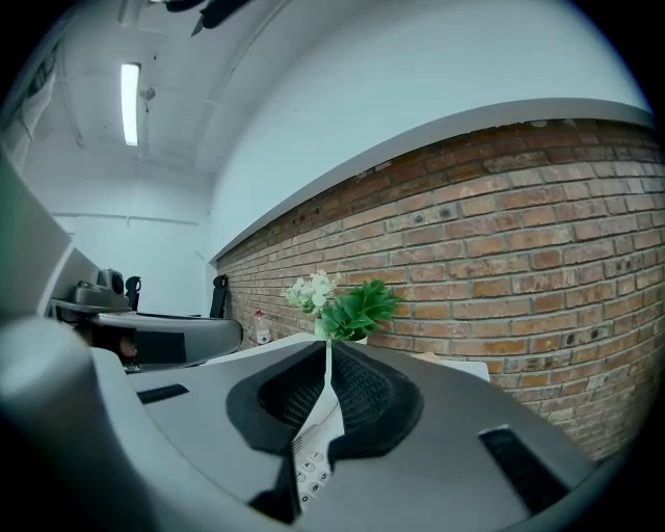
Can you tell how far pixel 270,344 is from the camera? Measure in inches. I'd say 25.5 in.
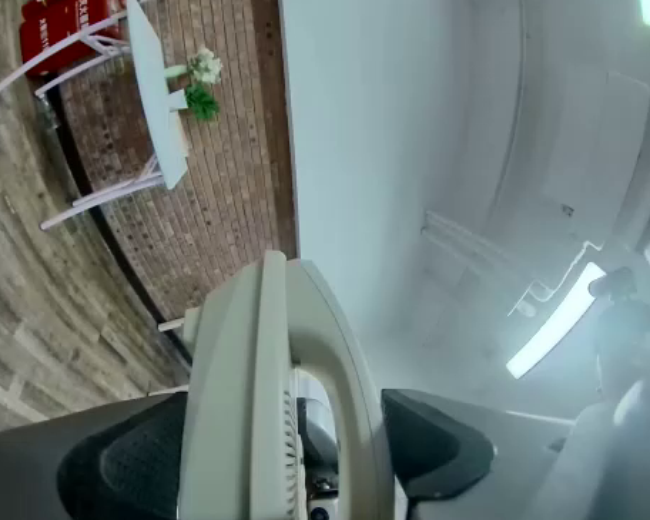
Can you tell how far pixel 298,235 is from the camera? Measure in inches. I'd say 66.5 in.
